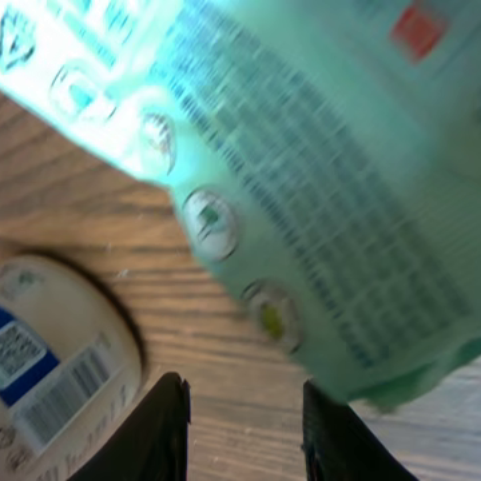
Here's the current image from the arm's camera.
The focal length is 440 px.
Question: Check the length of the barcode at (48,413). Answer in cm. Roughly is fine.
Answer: 3 cm

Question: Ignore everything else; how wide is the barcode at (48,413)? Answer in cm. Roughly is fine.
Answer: 1 cm

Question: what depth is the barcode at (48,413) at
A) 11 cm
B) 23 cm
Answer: A

